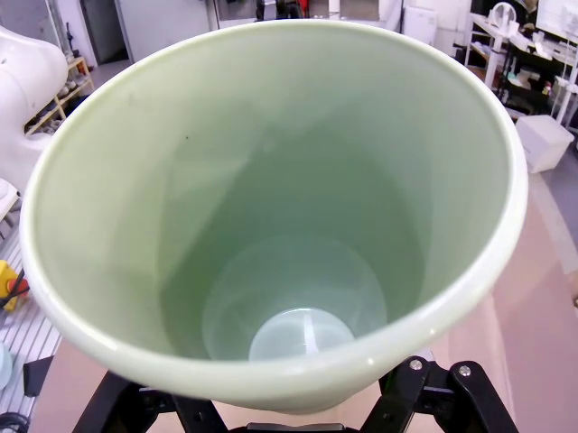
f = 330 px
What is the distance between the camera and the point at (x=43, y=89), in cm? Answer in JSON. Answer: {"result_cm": 36.4}
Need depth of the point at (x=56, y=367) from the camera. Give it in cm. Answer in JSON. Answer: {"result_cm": 26.9}
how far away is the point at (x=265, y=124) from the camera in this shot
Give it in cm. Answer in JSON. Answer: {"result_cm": 12.7}
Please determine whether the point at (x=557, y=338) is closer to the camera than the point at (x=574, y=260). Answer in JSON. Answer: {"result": true}
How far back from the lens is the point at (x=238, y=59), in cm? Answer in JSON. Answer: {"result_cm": 11.1}
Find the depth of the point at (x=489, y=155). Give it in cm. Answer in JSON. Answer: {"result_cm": 6.9}
